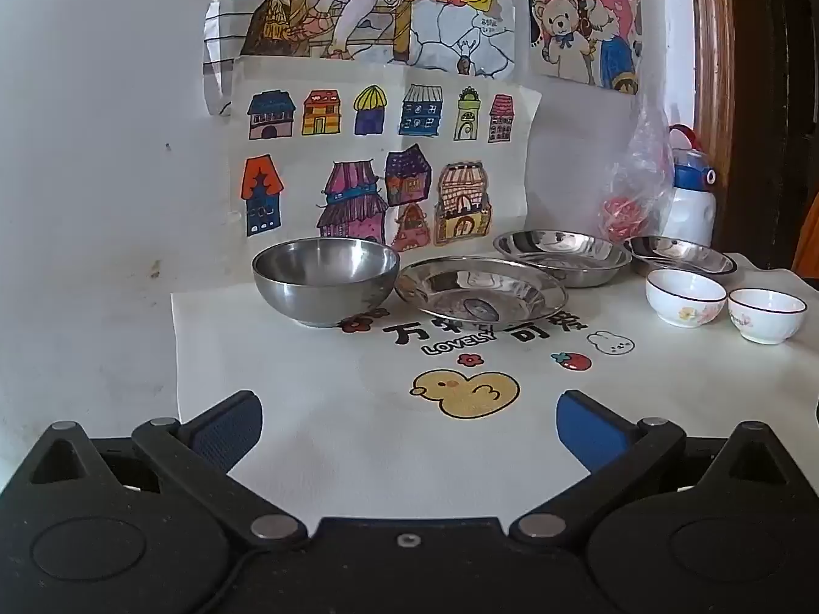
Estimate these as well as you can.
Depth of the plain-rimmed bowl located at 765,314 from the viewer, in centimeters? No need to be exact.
32cm
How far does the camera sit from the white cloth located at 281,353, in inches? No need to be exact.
13in
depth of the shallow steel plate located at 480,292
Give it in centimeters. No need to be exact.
45cm
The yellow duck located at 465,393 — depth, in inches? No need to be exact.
12in
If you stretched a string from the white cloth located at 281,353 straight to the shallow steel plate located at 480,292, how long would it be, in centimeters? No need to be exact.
21cm
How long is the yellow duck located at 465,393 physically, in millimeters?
71mm
